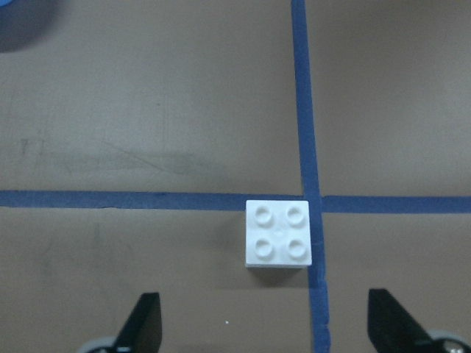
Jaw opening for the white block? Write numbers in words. three centimetres
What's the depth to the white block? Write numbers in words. seventeen centimetres
